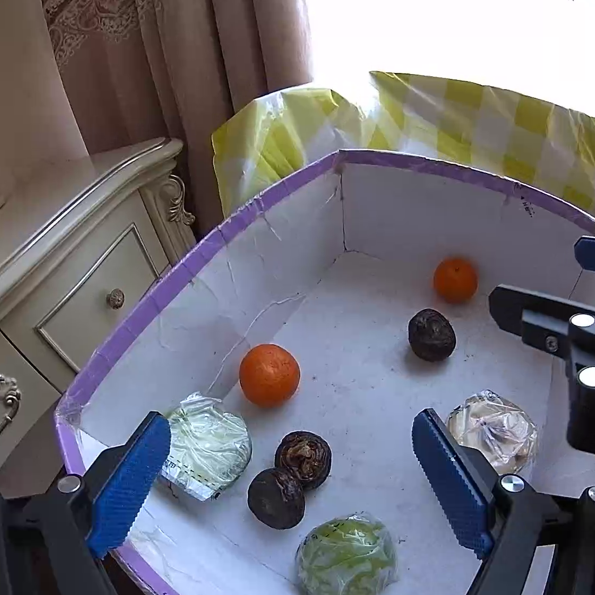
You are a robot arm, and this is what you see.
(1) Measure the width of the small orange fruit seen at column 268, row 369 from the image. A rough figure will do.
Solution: 4 cm
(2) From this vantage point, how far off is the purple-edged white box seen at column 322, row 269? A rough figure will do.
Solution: 33 cm
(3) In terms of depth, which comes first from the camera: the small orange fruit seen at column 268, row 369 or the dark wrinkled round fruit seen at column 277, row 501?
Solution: the dark wrinkled round fruit
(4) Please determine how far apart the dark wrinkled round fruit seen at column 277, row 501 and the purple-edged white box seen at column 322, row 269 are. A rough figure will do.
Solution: 22 cm
